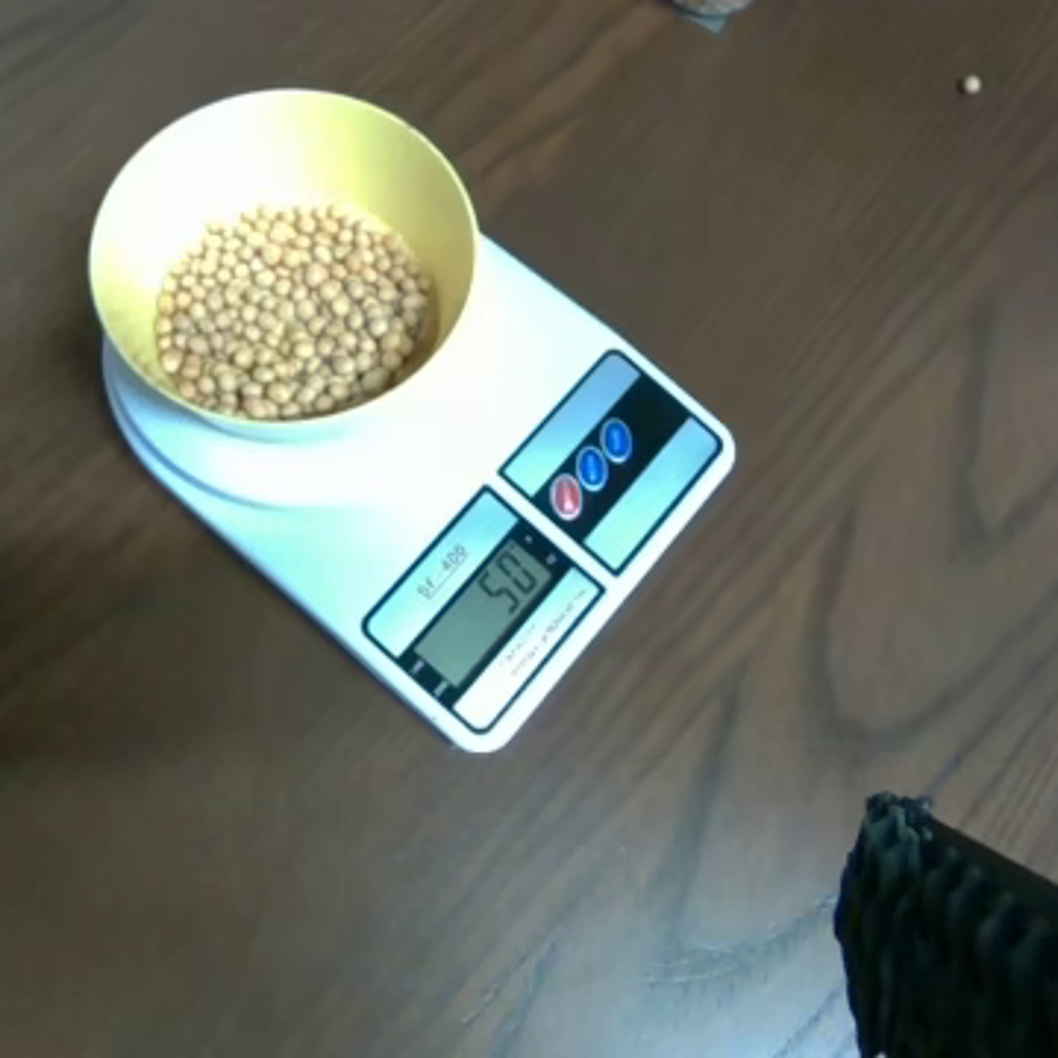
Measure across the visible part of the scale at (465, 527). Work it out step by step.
True size ≈ 15.1 cm
Edges: (274, 582), (537, 273)
Size in pixels = √((537 − 274)² + (582 − 273)²) = 406 px
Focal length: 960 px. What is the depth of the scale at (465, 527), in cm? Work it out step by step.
Distance = focal length × true size ÷ size in pixels = 960 × 15.1 ÷ 406 = 35.7 cm
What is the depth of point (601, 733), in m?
0.326
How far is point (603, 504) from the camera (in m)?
0.335
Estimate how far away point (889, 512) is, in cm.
35.4
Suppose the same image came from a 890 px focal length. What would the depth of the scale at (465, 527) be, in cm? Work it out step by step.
Distance = focal length × true size ÷ size in pixels = 890 × 15.1 ÷ 406 = 33.1 cm
